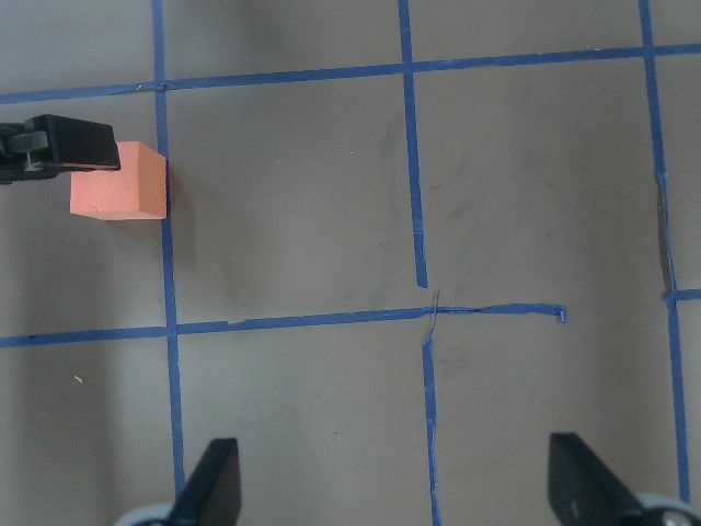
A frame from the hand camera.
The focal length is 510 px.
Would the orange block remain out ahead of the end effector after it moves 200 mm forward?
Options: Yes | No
Yes

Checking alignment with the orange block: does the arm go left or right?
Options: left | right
left

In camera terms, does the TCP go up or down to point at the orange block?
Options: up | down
up

